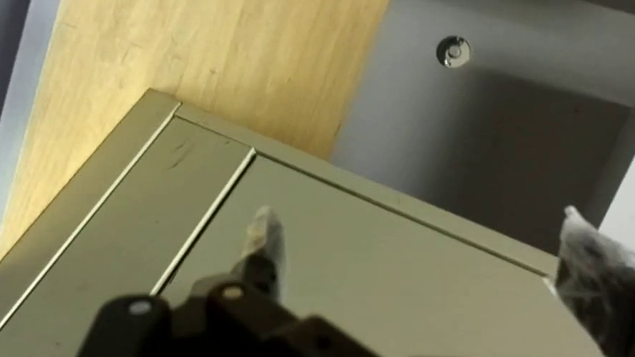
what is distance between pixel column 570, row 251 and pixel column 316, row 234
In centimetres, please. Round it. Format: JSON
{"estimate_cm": 26}
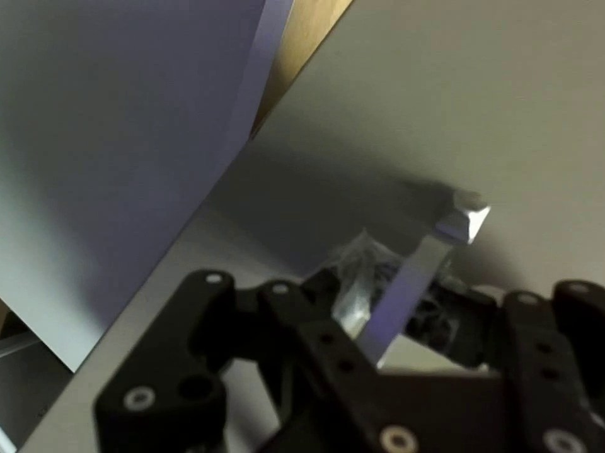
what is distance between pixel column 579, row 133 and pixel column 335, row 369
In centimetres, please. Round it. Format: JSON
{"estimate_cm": 14}
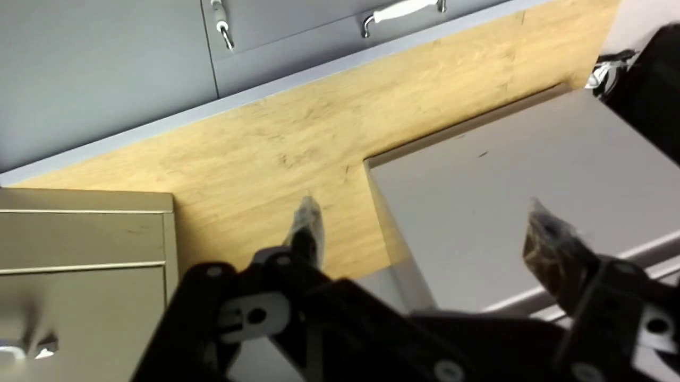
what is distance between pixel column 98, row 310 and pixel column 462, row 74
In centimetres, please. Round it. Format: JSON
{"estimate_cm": 55}
